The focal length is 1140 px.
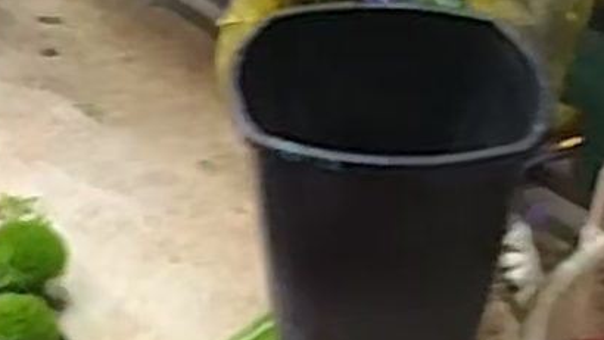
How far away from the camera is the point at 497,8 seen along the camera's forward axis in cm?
116.0

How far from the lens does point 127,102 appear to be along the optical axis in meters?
1.269

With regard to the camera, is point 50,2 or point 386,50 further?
point 50,2

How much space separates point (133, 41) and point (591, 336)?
2.326ft

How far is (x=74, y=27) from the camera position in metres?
1.421

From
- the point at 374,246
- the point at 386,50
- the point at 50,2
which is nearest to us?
the point at 374,246

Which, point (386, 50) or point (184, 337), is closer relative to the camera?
point (386, 50)

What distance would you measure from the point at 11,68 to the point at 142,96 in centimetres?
18.0

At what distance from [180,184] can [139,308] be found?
19.1cm

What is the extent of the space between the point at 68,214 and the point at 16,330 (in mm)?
212

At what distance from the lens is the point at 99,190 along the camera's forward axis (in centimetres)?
113.5

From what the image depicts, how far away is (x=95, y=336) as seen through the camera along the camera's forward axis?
0.960m

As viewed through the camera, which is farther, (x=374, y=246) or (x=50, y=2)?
(x=50, y=2)

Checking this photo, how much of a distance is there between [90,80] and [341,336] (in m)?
0.674

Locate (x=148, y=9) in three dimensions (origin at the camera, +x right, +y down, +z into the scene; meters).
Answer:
(-0.198, -0.207, 1.452)

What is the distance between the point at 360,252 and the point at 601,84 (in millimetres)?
465

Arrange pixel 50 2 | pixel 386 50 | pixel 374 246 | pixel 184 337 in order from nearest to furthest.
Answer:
pixel 374 246, pixel 386 50, pixel 184 337, pixel 50 2

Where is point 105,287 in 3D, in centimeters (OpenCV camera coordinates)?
(-17.5, 10.5, 100.6)

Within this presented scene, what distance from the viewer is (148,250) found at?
1054mm

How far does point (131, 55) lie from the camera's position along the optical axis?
1.359 metres

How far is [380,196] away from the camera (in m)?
0.663

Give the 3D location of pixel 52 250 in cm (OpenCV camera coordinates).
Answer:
(-21.0, 6.8, 94.7)

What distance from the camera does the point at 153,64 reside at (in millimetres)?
1339
